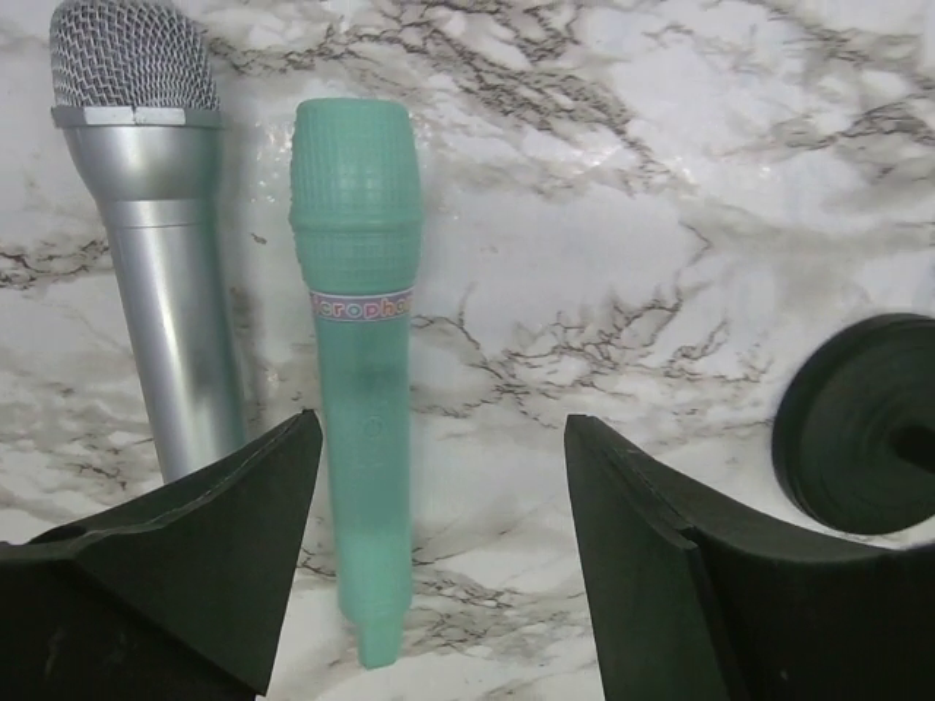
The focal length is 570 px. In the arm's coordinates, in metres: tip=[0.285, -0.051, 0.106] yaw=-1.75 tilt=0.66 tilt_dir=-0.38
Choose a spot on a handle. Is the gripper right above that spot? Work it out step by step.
Handle: at (361, 357)
Spot straight below the gripper: (423, 352)
Gap right in the picture: about -0.024 m
Gap up in the picture: about 0.008 m
Picture right, in the arm's axes = (cos(yaw), sin(yaw)) = (cos(-1.75), sin(-1.75)) = (-0.178, -0.984)
Picture up, in the arm's axes = (-sin(yaw), cos(yaw)) = (0.984, -0.178)
Move = gap right * picture right + gap up * picture up = -0.024 * (-0.178, -0.984) + 0.008 * (0.984, -0.178) = (0.012, 0.022) m
Goal = tip + move = (0.285, -0.051) + (0.012, 0.022) = (0.297, -0.029) m
Distance to move = sqrt(0.012^2 + 0.022^2) = 0.025 m
Lined up (within 0.02 m)? 0.025 >= 0.02, so no
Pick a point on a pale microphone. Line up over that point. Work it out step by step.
Pale microphone: at (138, 116)
Spot straight below the gripper: (423, 352)
Gap right in the picture: about -0.082 m
Gap up in the picture: about 0.083 m
Picture right, in the arm's axes = (cos(yaw), sin(yaw)) = (cos(-1.75), sin(-1.75)) = (-0.178, -0.984)
Picture up, in the arm's axes = (-sin(yaw), cos(yaw)) = (0.984, -0.178)
Move = gap right * picture right + gap up * picture up = -0.082 * (-0.178, -0.984) + 0.083 * (0.984, -0.178) = (0.096, 0.066) m
Goal = tip + move = (0.285, -0.051) + (0.096, 0.066) = (0.381, 0.015) m
Distance to move = sqrt(0.096^2 + 0.066^2) = 0.116 m
Lined up already (within 0.02 m)? 0.116 >= 0.02, so no
